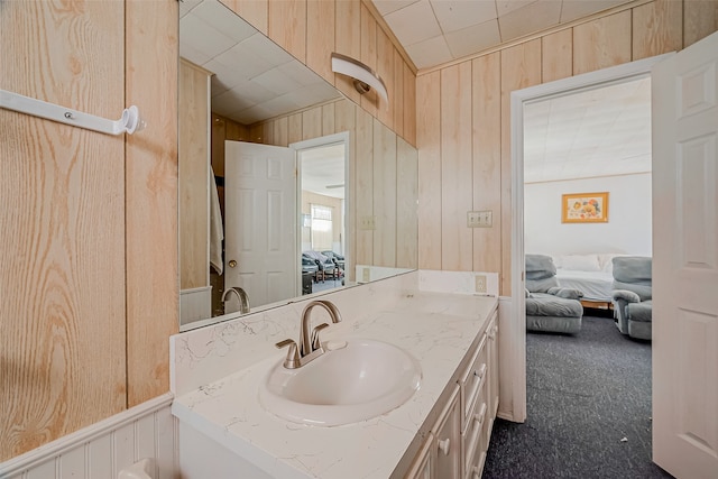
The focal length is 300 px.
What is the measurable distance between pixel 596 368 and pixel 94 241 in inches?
141

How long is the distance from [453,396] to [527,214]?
6.37 m

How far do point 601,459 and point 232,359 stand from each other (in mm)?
1994

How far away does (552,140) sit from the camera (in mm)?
3840

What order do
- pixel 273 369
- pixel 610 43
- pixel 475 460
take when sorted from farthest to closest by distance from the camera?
pixel 610 43, pixel 475 460, pixel 273 369

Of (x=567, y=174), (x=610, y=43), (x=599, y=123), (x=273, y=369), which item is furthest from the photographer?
(x=567, y=174)

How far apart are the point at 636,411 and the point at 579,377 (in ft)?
1.60

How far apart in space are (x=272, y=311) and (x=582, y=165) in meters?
5.91

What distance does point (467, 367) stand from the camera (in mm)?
1072

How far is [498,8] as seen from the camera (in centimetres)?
158

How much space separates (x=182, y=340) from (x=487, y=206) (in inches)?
71.8

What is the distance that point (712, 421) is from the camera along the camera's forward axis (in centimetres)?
131

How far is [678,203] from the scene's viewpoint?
4.65ft

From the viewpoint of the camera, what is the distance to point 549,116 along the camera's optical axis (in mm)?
3125

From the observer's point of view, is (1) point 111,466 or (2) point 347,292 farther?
(2) point 347,292

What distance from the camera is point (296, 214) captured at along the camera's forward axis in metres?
1.19

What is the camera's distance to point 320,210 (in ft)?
4.41

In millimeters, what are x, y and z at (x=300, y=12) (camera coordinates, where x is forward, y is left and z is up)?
(1144, 226, 871)

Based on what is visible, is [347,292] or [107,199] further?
[347,292]

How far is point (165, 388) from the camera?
28.9 inches

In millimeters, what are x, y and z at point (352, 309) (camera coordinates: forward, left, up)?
(1439, 30, -336)

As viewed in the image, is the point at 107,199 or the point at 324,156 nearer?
the point at 107,199

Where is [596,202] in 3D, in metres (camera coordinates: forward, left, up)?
(5.72, -4.56, 0.71)
